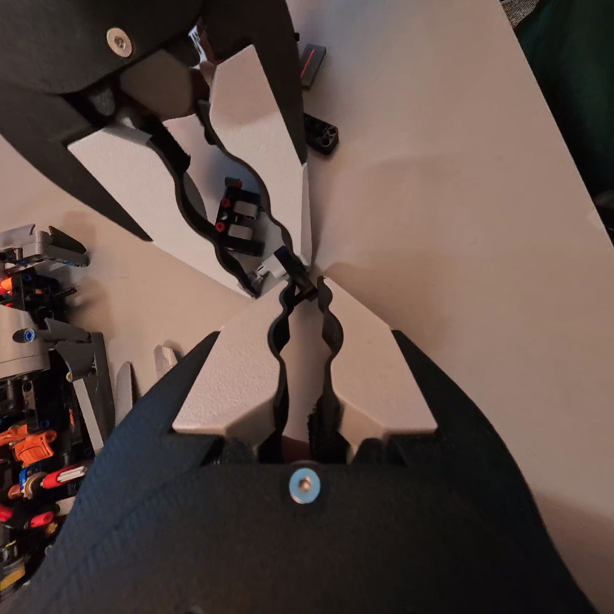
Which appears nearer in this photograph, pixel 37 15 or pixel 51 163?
pixel 37 15

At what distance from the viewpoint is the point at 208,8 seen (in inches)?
2.94

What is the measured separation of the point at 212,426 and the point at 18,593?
0.548 feet

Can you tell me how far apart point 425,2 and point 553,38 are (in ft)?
0.28

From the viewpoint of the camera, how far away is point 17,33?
0.216ft

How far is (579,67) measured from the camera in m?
0.15

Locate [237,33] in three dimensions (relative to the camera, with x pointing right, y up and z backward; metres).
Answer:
(-0.021, 0.084, -0.079)

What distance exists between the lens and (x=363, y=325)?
0.10m

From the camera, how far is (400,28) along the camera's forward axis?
17.8cm

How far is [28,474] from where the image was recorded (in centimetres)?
14.9

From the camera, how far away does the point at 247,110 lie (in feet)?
0.30

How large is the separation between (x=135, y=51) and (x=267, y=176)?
2.03 inches

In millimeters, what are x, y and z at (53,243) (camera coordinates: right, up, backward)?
(-170, 42, -172)

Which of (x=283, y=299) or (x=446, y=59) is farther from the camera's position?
(x=446, y=59)

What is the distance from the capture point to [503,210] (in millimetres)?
151

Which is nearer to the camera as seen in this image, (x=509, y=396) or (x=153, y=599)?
(x=153, y=599)

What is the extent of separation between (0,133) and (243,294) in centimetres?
10.9
